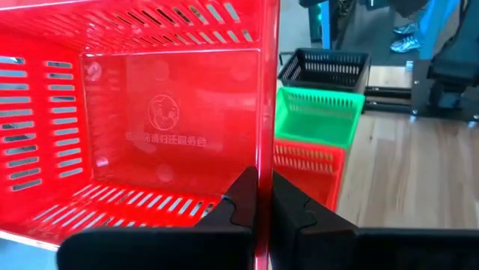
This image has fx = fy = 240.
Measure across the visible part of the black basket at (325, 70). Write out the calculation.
Actual span ≈ 16.4 cm
Opposite edges: (284, 66), (368, 73)
Span in pixels = √((368 − 284)² + (73 − 66)²) = 84 px
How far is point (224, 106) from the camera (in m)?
0.180
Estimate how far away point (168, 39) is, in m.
0.170
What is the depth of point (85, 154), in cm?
21.7
